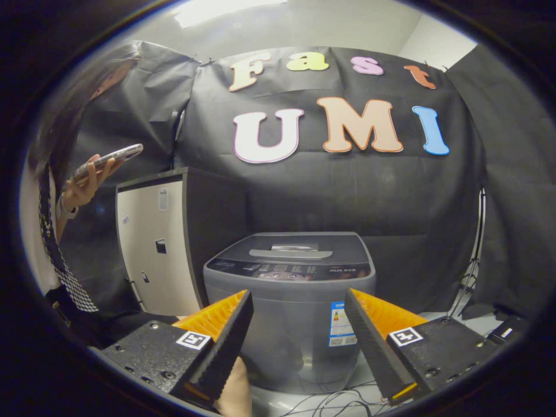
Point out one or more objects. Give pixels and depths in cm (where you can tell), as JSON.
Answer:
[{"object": "phone", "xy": [109, 159]}, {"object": "white-fronted cabinet", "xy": [158, 248], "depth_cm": 43.4}]

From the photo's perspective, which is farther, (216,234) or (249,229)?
(249,229)

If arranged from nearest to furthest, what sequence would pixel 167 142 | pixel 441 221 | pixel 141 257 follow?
pixel 141 257 < pixel 441 221 < pixel 167 142

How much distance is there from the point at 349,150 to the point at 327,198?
0.233 metres

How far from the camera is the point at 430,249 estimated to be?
0.621 meters

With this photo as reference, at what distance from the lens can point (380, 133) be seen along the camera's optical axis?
0.641 meters

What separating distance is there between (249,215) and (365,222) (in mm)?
439

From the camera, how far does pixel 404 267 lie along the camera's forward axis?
0.642 meters

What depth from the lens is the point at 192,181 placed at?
434 millimetres

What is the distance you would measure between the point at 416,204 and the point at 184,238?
818 millimetres

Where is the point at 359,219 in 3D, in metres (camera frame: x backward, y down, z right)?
(-0.657, 0.047, 0.300)

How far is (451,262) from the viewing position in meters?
0.608

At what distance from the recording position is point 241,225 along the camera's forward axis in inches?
26.41

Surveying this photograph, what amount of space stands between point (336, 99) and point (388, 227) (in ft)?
2.166

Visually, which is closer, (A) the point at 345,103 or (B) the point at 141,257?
(B) the point at 141,257

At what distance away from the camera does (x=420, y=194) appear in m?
0.619

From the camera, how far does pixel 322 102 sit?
0.671m

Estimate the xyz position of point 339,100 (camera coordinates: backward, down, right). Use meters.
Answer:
(-0.662, -0.539, 0.242)
